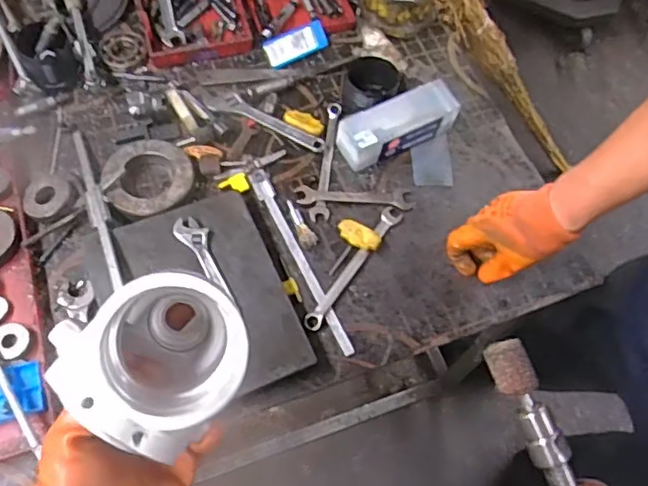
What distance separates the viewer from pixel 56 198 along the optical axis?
758 millimetres

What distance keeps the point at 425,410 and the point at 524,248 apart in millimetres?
945

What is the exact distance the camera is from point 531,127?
5.595 ft

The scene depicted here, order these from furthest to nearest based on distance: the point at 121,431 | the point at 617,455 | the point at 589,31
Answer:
the point at 589,31 > the point at 617,455 > the point at 121,431

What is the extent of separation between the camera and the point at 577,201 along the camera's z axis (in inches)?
25.77

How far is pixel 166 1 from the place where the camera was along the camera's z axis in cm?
94.6

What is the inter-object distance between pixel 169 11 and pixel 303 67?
0.766ft

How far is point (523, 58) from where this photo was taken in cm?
236.5

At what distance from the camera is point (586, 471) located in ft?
4.251

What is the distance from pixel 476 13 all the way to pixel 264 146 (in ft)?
2.413

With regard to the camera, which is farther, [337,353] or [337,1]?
[337,1]

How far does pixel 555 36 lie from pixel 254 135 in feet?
6.357

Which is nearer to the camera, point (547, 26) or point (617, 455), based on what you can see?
point (617, 455)

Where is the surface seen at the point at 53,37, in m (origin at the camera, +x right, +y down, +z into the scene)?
(-0.381, -0.290, 0.830)

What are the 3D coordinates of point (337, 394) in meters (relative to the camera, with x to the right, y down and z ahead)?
(0.033, 0.383, 1.484)

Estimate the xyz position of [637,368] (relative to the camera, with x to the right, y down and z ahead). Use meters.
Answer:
(0.353, 0.141, 0.664)

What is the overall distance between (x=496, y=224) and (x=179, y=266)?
1.240 ft

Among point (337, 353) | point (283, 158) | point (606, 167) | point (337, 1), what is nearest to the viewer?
point (606, 167)

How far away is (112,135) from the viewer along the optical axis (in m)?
0.833

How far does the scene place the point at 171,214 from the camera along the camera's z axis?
744 mm

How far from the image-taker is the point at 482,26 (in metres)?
1.345

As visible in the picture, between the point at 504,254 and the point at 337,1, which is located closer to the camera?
the point at 504,254

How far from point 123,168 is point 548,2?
86.43 inches
